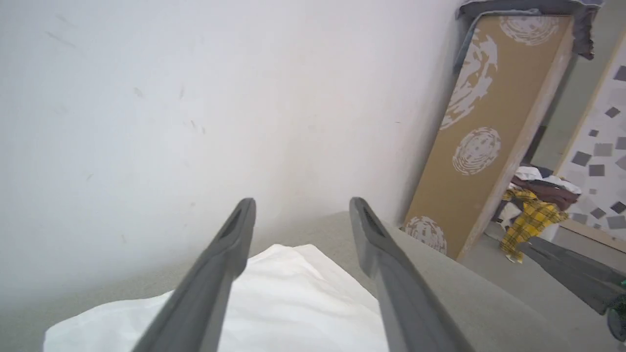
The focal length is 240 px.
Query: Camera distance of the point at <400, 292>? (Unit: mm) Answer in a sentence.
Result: The point at <400, 292> is at a depth of 64 mm.
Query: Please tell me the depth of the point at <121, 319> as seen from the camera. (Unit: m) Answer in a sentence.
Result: Measured from the camera, the point at <121, 319> is 0.265 m away.
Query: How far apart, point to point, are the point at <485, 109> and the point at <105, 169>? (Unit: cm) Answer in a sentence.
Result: From the point at <485, 109> to the point at <105, 169> it is 107.4 cm.
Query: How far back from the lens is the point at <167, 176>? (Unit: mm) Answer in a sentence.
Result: The point at <167, 176> lies at roughly 443 mm from the camera.
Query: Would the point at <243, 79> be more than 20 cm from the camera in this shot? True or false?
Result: true
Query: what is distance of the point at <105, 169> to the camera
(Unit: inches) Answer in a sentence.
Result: The point at <105, 169> has a depth from the camera of 15.0 in.
